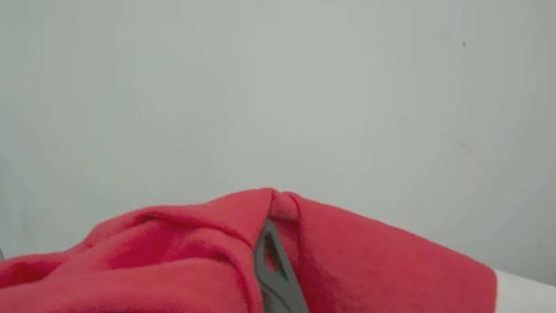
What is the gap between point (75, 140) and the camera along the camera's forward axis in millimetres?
750

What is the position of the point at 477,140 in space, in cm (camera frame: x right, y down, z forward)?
(31.4, -2.3, 54.6)

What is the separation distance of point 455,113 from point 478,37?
0.353 feet

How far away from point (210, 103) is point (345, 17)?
272 millimetres

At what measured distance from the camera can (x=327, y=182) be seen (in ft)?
2.055

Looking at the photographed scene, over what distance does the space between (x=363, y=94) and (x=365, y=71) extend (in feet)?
0.116

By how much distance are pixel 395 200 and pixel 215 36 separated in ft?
1.413

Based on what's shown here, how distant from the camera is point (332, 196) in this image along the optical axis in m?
0.631

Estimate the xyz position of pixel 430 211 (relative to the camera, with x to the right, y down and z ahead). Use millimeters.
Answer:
(271, 99, 595)

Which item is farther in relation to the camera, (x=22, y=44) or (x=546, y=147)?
(x=22, y=44)

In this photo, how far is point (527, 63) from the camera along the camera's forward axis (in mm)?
503

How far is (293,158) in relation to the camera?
2.066ft

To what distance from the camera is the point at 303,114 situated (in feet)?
1.981

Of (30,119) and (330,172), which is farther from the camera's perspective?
(30,119)

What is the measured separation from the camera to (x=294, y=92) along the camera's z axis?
59.8 centimetres

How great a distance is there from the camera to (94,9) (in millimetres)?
645

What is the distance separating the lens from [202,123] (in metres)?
0.657

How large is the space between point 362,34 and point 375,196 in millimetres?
270

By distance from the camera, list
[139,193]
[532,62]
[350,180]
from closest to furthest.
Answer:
1. [532,62]
2. [350,180]
3. [139,193]

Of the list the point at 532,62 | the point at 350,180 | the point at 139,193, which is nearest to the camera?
the point at 532,62

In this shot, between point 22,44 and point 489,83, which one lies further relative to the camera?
point 22,44

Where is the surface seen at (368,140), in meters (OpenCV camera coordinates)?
(0.155, -0.025, 0.589)

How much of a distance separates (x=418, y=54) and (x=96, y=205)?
30.11 inches
